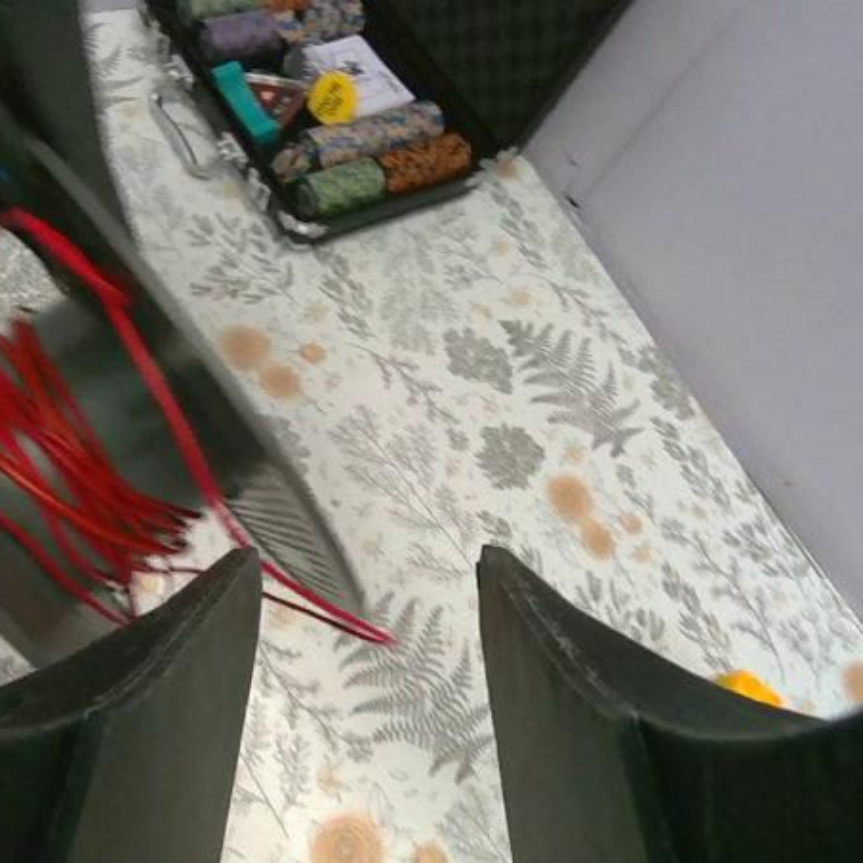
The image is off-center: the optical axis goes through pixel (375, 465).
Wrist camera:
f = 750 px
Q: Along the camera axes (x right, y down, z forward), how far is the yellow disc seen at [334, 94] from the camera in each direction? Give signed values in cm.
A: -3.8, -33.6, 67.4
